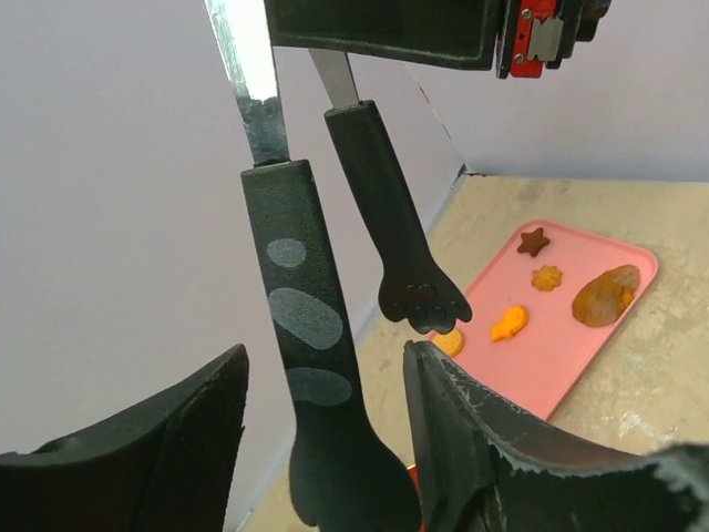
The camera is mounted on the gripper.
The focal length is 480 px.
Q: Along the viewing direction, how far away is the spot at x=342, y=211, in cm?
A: About 79.3 cm.
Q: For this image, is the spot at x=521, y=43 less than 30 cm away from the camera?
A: Yes.
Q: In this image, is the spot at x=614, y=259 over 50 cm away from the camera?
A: Yes.
